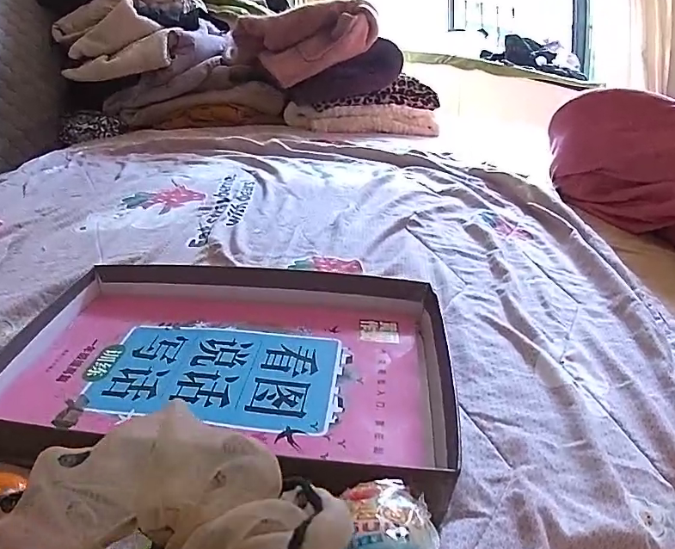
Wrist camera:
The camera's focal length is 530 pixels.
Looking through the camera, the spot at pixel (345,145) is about 0.940 m away.
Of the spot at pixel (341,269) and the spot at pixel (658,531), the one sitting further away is the spot at pixel (341,269).
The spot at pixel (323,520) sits 0.083 m from the camera.
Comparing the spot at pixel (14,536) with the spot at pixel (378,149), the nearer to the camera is the spot at pixel (14,536).
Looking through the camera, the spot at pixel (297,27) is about 1.216 m away.
